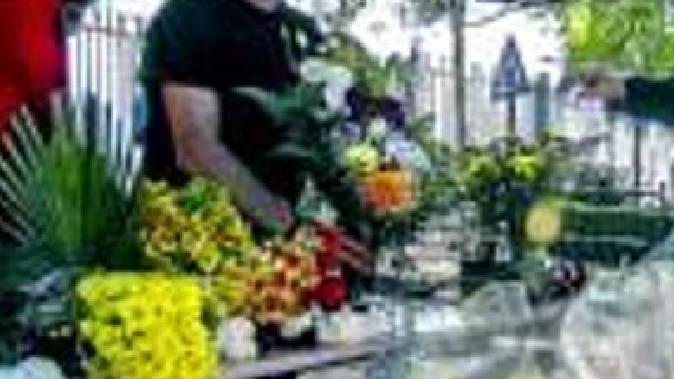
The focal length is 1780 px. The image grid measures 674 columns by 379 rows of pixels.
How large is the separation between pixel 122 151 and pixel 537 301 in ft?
2.83

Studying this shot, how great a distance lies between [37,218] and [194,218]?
0.30 metres

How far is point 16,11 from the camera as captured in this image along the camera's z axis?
17.4 ft

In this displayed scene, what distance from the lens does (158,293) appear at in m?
3.03

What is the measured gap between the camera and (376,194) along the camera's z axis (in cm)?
370

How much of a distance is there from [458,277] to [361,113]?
50cm

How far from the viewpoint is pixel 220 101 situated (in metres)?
3.76

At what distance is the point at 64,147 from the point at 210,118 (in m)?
0.49

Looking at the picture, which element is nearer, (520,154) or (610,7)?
(520,154)

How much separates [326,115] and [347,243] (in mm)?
282

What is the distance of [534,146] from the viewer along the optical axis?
18.1 ft

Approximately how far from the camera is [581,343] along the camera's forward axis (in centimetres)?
210

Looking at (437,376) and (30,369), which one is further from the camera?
(30,369)

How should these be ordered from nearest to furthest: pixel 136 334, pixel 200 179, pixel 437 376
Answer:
pixel 437 376 < pixel 136 334 < pixel 200 179

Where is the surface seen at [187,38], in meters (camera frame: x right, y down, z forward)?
(-0.31, -0.32, 3.76)

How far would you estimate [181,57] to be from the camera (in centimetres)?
376

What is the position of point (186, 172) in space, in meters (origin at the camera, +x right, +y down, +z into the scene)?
(-0.31, -0.04, 3.70)

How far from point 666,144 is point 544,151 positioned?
40.6 ft

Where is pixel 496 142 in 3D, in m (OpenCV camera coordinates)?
(0.47, -0.14, 5.27)

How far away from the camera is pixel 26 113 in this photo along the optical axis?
4102 mm

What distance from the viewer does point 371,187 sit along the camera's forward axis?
3681mm

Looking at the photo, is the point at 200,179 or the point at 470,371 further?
the point at 200,179

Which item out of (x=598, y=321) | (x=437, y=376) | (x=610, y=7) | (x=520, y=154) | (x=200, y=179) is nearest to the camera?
(x=437, y=376)
